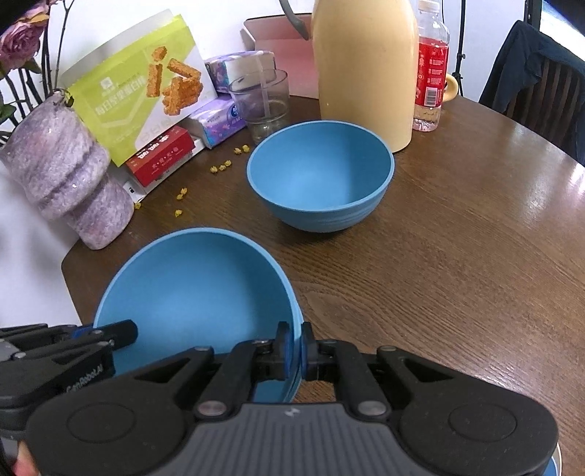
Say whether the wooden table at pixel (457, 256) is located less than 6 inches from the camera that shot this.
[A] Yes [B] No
B
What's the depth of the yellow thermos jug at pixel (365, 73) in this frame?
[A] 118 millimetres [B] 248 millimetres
B
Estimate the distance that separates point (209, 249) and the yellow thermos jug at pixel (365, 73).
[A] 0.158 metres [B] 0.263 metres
B
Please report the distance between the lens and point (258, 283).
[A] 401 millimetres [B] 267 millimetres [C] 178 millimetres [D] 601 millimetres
C
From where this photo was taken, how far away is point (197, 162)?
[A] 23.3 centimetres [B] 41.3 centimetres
B
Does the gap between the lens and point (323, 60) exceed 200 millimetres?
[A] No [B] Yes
B
